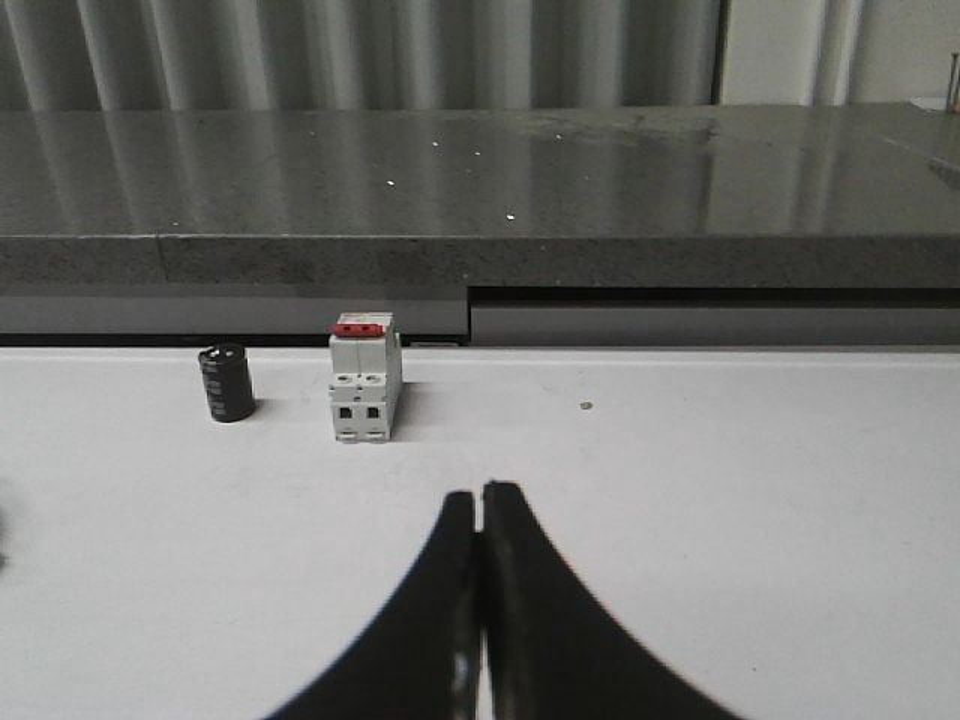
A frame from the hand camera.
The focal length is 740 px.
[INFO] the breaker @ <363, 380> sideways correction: 3 inches to the left
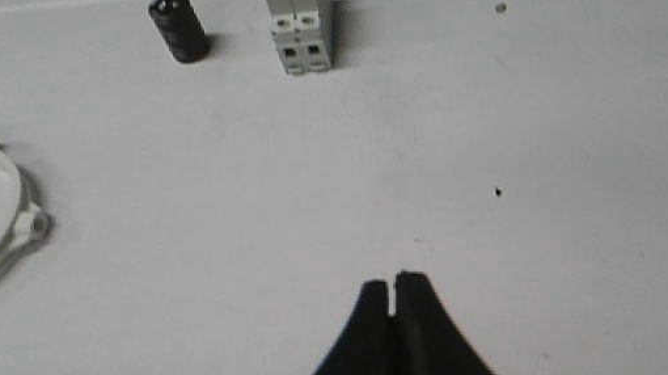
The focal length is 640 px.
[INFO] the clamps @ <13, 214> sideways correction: 9 inches to the left
